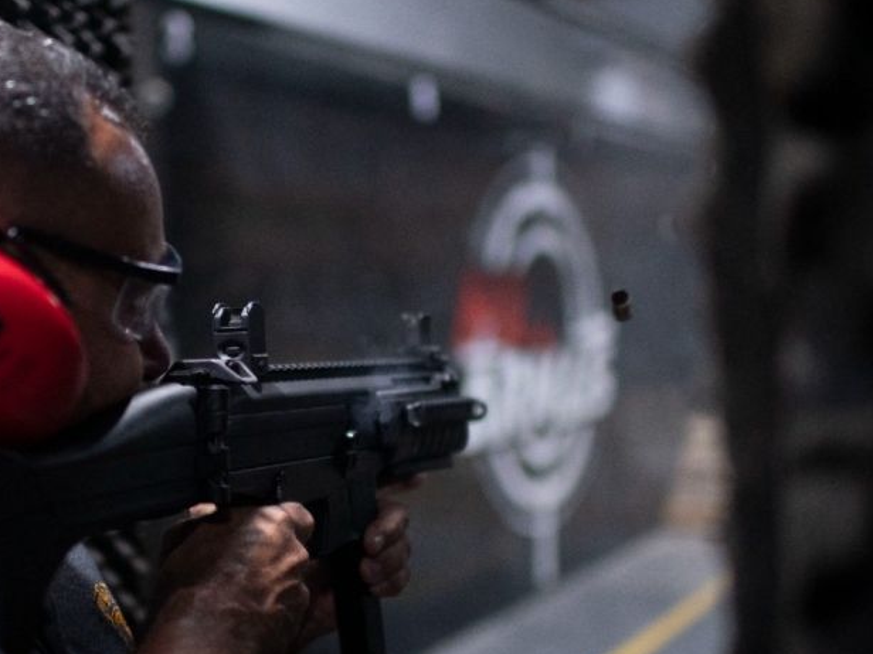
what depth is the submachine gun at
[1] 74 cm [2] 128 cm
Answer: 2
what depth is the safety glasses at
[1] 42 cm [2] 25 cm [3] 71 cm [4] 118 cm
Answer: 4
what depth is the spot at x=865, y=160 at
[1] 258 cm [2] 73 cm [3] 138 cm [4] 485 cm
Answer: 2
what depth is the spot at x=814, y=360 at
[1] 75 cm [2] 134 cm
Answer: 1
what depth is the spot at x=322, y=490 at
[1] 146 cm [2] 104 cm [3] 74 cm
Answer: 1
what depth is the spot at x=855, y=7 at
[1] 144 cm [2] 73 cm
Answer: 2
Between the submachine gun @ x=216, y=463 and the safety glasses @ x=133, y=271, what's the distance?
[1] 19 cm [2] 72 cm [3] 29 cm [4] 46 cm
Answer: 1
